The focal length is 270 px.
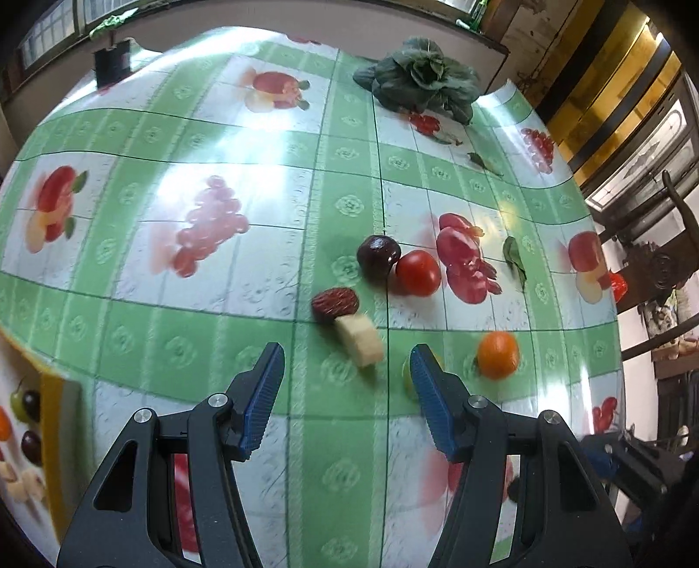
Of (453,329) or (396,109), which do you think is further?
(396,109)

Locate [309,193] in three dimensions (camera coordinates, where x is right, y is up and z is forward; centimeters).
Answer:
(-3.0, 7.4, 20.8)

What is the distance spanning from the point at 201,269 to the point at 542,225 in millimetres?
366

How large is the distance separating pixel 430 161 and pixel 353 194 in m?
0.114

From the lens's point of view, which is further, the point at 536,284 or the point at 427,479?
the point at 536,284

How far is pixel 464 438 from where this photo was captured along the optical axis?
64 mm

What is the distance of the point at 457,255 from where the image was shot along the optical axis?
0.215 m

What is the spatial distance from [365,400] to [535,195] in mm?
336

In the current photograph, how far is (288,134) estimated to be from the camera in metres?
0.235

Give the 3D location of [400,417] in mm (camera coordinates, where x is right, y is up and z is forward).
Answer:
(35, -84, 154)

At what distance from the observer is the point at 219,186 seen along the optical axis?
194 mm

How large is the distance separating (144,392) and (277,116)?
11.08 inches

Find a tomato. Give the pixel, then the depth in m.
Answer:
[418, 273], 0.172 m

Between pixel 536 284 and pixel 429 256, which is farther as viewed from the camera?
pixel 536 284

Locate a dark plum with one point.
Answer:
(379, 256)

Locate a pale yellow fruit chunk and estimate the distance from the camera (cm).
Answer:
[361, 344], 13.9 cm

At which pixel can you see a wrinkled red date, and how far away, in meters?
[335,303], 0.157 meters

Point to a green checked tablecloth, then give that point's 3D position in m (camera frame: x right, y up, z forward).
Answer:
(218,332), at (-0.080, -0.029, 0.152)

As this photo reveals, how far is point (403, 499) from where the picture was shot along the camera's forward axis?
131 millimetres

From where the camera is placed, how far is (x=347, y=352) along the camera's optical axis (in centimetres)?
16.4

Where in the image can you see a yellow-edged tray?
(52, 427)

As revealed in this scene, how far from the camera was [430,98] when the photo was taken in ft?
0.889

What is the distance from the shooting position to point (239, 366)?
14.7 cm
